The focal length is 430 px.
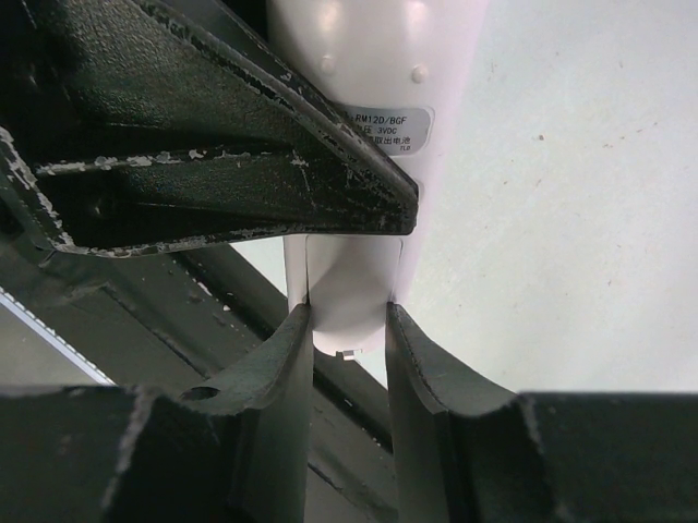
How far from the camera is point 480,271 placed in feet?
1.260

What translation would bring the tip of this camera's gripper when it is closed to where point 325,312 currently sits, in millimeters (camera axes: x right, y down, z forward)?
(-9, 0, -2)

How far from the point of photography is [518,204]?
373mm

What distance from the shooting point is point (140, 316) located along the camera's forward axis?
0.367 m

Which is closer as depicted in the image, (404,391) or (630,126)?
(404,391)

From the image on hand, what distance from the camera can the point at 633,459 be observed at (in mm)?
31

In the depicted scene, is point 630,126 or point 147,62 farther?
point 630,126

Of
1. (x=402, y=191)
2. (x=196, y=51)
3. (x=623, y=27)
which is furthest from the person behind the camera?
(x=623, y=27)

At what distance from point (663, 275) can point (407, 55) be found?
0.408 m

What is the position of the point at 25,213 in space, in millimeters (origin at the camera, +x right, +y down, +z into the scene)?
(-75, -12, 96)

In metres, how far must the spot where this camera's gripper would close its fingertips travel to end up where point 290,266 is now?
0.027

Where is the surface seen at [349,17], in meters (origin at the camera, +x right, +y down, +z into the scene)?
(-0.001, -0.050, 0.086)

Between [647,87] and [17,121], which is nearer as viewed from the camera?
[17,121]

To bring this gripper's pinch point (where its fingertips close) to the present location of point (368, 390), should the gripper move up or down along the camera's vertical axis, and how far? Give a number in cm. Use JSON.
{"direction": "down", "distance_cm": 10.0}

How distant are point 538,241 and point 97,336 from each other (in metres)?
0.397

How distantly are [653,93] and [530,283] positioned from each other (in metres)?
0.191

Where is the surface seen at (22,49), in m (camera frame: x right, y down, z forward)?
(-0.064, -0.042, 0.082)

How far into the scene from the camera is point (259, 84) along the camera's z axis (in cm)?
8.7

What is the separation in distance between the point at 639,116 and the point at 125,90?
0.411 m

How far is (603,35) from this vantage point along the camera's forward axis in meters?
0.343

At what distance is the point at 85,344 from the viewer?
1.212 ft

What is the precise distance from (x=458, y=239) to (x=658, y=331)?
0.213m

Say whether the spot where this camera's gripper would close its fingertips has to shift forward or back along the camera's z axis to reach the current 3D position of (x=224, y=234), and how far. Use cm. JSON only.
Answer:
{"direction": "back", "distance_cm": 4.0}

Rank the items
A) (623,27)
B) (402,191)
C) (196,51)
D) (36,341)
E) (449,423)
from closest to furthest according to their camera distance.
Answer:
1. (449,423)
2. (196,51)
3. (402,191)
4. (623,27)
5. (36,341)

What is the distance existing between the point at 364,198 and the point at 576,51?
33.7 cm

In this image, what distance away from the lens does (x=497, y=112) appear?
35.0 cm

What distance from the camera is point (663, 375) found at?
15.90 inches
